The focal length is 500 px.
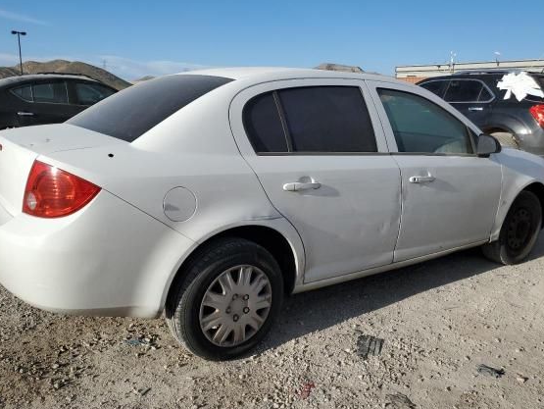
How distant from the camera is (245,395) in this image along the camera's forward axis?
98.4 inches

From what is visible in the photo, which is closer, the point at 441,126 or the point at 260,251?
the point at 260,251

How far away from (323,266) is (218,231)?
33.1 inches

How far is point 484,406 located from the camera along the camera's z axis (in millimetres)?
2517

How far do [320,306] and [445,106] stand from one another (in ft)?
5.99

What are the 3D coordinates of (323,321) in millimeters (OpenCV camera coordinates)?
(344, 775, 3326)

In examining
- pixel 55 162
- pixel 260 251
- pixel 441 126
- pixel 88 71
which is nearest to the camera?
pixel 55 162

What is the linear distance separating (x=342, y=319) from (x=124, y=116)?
1916mm

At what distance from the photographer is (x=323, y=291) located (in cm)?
382

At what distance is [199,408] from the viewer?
2388mm

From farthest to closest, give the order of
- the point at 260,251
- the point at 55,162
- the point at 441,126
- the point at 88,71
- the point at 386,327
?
the point at 88,71 > the point at 441,126 > the point at 386,327 > the point at 260,251 > the point at 55,162

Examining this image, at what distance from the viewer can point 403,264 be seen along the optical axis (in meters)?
3.60

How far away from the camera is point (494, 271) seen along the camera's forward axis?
4380mm

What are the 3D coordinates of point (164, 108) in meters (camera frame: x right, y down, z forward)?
(-0.61, -0.54, 2.77)

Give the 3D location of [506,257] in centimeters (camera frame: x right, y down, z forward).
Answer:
(205, 46, 443)

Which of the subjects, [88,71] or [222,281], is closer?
[222,281]

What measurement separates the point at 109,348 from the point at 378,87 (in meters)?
2.44

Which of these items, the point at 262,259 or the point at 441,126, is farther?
the point at 441,126

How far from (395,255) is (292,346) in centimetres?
101

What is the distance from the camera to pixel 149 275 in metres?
2.42

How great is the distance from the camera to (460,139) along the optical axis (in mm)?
3932

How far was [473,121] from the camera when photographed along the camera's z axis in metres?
7.91

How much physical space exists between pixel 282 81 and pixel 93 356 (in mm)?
1939
